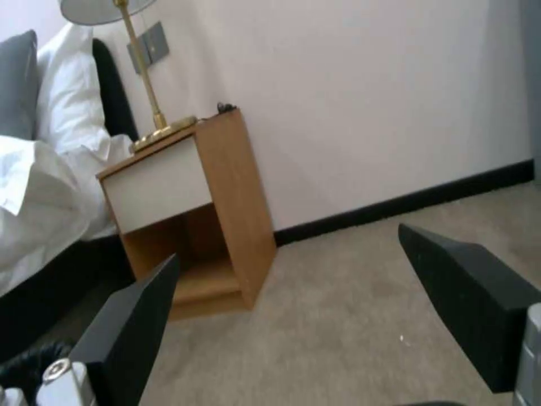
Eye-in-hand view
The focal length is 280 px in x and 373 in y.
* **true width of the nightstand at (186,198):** 48.8 cm
